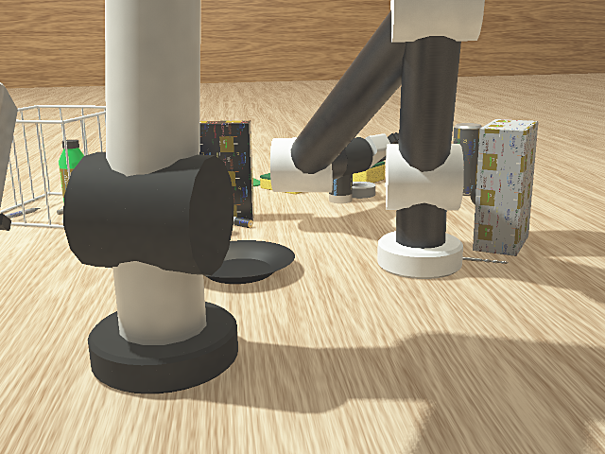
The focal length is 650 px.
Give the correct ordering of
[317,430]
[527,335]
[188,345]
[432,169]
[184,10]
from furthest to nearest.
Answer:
[432,169] → [527,335] → [188,345] → [184,10] → [317,430]

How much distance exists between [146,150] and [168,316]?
152mm

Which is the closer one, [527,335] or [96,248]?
[96,248]

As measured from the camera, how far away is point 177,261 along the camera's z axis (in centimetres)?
56.9

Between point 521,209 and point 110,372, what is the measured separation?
0.60 meters

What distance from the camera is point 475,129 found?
4.014 feet

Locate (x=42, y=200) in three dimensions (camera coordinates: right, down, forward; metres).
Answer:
(-0.509, -0.051, 1.283)

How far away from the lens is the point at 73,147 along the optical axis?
1.22 metres

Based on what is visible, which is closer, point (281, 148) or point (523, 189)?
point (523, 189)

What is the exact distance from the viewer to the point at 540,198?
4.055 feet

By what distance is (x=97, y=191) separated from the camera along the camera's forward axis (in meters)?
0.57

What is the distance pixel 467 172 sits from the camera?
49.08 inches

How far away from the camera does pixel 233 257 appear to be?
0.93m

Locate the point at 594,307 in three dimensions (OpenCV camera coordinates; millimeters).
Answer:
(336, 93, 752)

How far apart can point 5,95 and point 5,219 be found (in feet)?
0.20

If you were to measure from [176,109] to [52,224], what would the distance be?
0.62 m

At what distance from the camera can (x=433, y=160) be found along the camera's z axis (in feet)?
2.66
